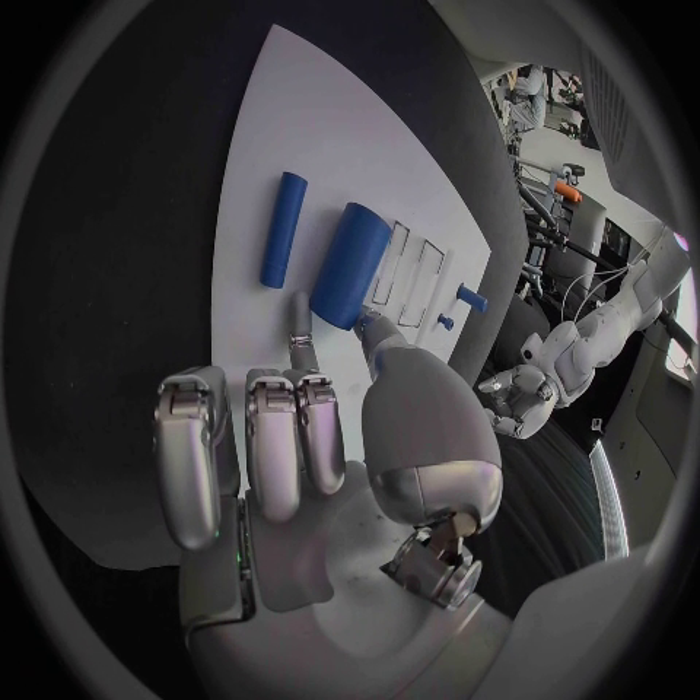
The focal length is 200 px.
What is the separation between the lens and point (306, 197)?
0.105 metres

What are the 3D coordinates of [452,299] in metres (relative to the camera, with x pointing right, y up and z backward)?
(0.151, 0.056, -0.247)

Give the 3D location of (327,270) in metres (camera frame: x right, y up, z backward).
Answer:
(-0.011, 0.039, -0.116)

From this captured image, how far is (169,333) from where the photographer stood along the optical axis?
0.303 feet

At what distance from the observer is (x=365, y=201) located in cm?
12.6

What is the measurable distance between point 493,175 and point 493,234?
3.62 inches

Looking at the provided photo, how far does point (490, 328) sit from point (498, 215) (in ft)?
1.055

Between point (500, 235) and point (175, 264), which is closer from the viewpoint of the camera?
point (175, 264)

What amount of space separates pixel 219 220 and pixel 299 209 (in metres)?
0.044

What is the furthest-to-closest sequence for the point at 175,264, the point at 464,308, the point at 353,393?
1. the point at 464,308
2. the point at 353,393
3. the point at 175,264

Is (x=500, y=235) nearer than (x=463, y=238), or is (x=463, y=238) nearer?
(x=463, y=238)

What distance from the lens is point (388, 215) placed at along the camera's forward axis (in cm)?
14.1

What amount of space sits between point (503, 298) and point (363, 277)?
23.82 inches

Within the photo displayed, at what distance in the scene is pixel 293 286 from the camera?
125 mm

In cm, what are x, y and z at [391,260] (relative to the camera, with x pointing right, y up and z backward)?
(3.7, 5.8, -14.9)

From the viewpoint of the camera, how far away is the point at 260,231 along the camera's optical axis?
99mm

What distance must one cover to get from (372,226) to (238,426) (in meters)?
0.147

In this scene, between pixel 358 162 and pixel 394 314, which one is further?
pixel 394 314

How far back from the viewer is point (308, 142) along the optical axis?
89mm

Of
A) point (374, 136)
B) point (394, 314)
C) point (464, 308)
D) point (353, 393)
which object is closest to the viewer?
point (374, 136)

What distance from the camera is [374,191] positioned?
0.413 ft

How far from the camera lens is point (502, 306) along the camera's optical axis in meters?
0.505

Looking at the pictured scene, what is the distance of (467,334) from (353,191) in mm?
372
